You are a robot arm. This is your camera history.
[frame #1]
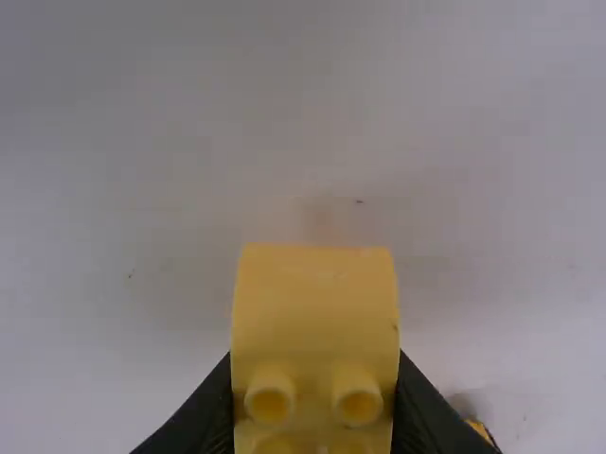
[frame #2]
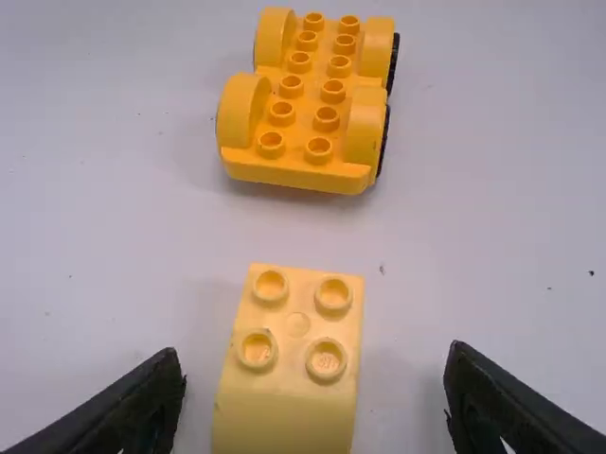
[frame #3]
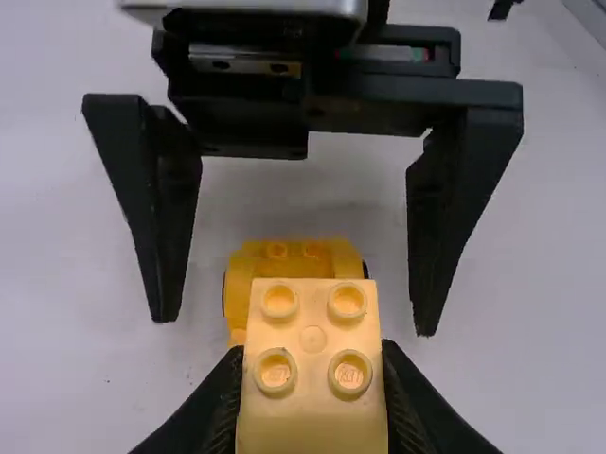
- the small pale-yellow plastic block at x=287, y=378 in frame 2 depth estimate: 8.0 cm
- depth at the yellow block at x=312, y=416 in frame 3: 7.7 cm
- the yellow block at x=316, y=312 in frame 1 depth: 7.2 cm
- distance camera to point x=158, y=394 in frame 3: 15.0 cm
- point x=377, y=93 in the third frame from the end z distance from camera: 8.5 cm
